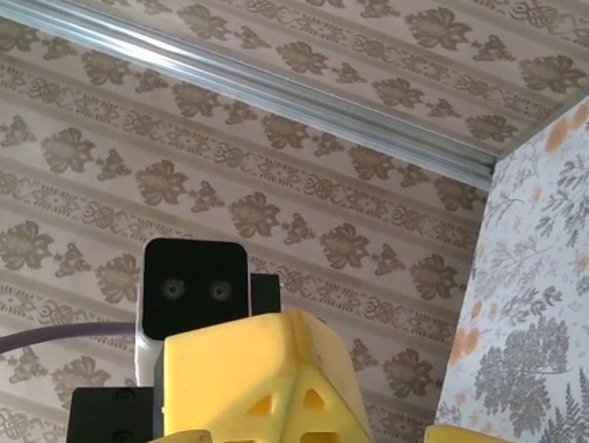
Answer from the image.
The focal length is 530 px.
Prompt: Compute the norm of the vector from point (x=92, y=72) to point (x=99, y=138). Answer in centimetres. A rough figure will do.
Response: About 10 centimetres.

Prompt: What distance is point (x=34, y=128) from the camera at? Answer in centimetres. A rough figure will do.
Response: About 75 centimetres from the camera.

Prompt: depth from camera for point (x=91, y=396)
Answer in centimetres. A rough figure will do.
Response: About 17 centimetres from the camera.

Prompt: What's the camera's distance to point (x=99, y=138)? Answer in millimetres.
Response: I'd say 754 millimetres.

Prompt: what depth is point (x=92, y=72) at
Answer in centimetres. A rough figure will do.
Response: I'd say 78 centimetres.

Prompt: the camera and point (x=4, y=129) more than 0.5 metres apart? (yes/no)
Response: Yes.

